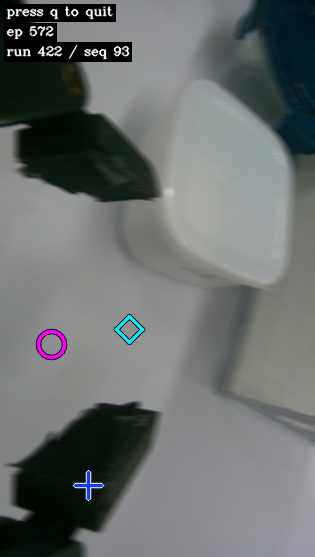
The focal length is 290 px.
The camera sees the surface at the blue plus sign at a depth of sixty-four millimetres.
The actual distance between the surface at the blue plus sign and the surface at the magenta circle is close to one hundred twenty millimetres.
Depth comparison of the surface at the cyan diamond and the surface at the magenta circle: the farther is the surface at the cyan diamond.
